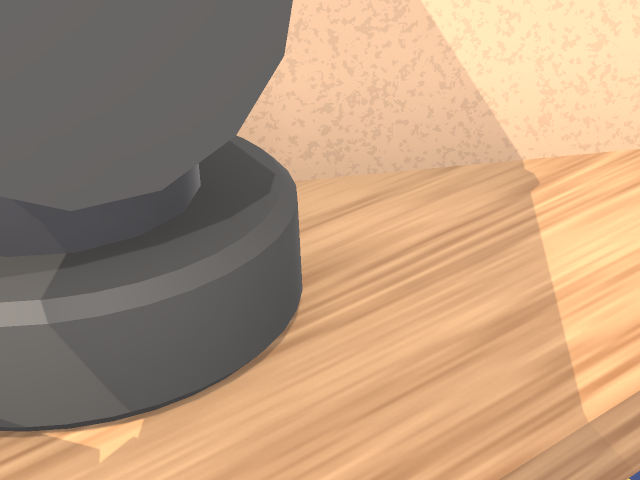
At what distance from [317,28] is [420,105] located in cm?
4.5

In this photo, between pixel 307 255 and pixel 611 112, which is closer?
pixel 307 255

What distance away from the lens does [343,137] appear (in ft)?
1.29

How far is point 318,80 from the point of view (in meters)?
0.38

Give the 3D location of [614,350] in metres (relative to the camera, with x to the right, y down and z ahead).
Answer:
(0.075, 0.028, 0.292)

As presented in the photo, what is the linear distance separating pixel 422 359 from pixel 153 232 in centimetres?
7.5

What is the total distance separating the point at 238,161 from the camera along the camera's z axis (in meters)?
0.32

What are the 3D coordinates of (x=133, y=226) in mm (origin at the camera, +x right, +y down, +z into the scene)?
(-46, -3, 281)

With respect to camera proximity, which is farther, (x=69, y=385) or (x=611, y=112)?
(x=611, y=112)

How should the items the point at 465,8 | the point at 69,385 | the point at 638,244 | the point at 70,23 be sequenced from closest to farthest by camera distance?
the point at 70,23
the point at 69,385
the point at 638,244
the point at 465,8

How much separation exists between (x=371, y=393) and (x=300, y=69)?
140mm

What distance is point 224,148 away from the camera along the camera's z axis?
33.4 centimetres

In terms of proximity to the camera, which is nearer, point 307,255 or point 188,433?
point 188,433

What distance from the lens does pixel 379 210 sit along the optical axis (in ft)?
1.23

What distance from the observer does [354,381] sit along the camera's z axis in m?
0.28

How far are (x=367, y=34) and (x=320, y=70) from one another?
0.064ft

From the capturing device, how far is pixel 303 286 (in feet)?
1.08

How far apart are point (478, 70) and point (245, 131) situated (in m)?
0.08

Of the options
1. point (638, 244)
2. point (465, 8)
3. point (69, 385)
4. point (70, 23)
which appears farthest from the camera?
point (465, 8)

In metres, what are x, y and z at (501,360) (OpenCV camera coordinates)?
(0.046, 0.030, 0.290)

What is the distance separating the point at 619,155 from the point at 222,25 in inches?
7.86

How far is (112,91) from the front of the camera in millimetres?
249

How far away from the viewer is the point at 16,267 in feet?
0.89
